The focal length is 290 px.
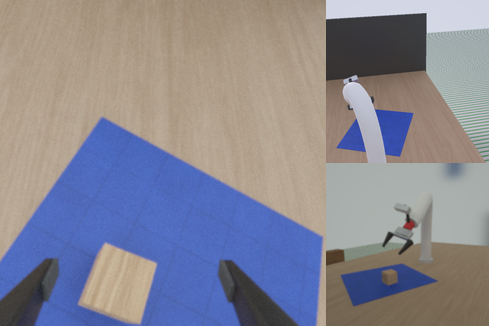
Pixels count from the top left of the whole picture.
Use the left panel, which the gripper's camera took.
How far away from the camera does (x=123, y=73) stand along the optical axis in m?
0.403

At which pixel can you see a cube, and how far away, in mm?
(118, 285), 229 mm

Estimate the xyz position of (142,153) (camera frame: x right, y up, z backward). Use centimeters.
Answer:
(-2.5, 1.1, -35.0)

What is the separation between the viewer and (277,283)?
0.330 m

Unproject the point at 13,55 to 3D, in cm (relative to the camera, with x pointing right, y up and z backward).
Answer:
(-19.2, 13.7, -35.6)

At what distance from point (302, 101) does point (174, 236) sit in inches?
13.74

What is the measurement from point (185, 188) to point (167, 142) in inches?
2.60

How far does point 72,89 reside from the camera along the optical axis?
36.2 centimetres

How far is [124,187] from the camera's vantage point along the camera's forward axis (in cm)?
32.2

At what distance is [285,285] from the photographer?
0.332 meters

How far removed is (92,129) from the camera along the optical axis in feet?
1.123

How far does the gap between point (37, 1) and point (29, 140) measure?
0.786 ft

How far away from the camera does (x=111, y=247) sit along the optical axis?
0.240 m

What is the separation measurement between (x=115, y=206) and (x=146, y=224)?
3.9cm

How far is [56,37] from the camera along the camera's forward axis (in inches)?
15.50
